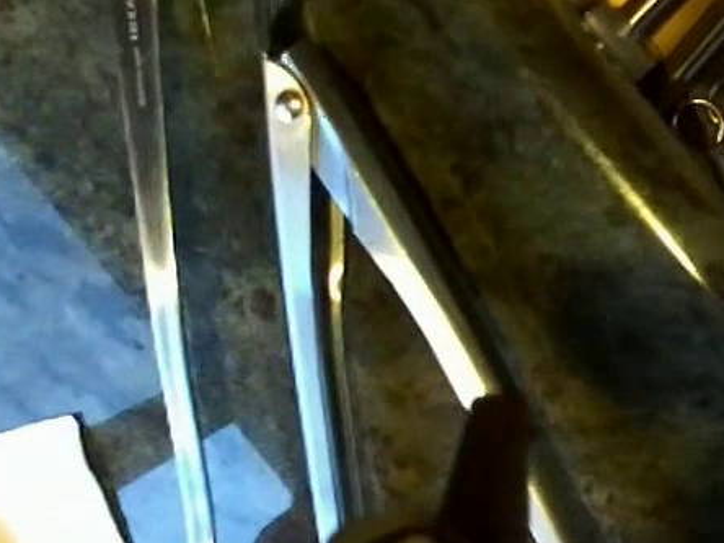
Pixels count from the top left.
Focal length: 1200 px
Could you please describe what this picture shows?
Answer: A blurry close-up shows a hinged, two-armed metal tool that looks like tongs beside another long metal utensil on a dark, mottled surface, with a dark gripper finger at the bottom.
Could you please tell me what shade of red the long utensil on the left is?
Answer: It's silvery, not red.
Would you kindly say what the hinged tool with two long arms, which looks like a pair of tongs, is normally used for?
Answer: Tongs are normally used for gripping and lifting things, such as food.
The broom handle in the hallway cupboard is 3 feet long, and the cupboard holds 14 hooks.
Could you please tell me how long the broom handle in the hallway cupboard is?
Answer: The broom handle is 3 feet long.
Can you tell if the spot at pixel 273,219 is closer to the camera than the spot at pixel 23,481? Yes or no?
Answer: Yes
